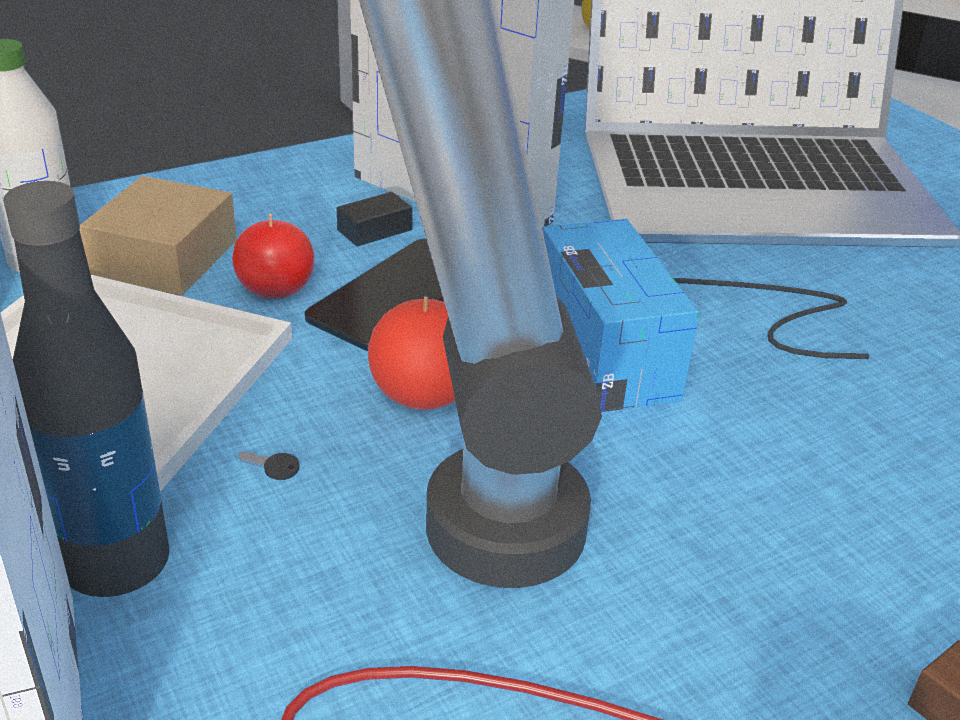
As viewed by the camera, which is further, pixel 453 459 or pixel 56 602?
pixel 453 459

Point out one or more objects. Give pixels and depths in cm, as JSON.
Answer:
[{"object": "key", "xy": [273, 464], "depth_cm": 69.6}, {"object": "block", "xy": [374, 218], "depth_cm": 92.0}]

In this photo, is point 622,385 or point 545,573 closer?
point 545,573

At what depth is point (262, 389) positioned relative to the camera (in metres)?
0.76

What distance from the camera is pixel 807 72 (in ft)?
3.62

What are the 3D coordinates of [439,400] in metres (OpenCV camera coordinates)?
(-0.027, 0.027, 0.725)

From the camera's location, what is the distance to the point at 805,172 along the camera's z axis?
105.1 cm

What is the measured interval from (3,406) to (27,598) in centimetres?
8.0

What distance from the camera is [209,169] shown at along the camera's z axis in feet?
3.38

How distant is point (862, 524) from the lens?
26.81 inches

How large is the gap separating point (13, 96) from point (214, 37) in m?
2.38

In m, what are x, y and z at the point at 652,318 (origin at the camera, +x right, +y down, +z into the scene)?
(0.113, -0.027, 0.721)

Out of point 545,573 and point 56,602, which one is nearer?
point 56,602

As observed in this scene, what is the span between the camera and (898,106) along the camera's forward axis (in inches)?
48.34

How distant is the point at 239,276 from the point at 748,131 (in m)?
0.56

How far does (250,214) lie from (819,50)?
58.5 cm

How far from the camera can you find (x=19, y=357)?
0.53 metres

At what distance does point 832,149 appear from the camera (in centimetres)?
109.6
